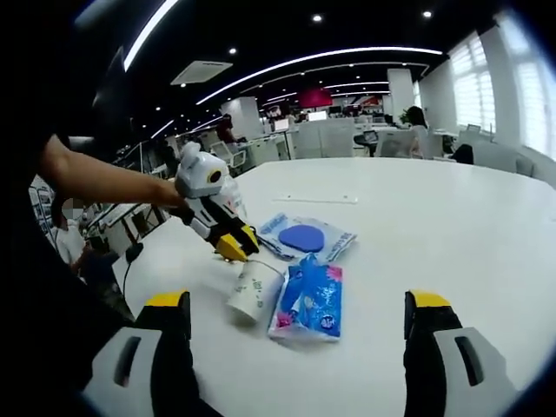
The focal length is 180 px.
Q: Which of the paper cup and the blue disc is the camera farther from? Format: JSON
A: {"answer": "blue disc"}
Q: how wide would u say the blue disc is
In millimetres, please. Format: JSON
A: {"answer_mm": 101}
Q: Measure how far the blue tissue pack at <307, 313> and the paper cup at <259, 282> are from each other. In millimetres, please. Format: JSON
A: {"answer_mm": 84}
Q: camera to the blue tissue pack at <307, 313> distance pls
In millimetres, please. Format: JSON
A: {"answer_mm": 225}
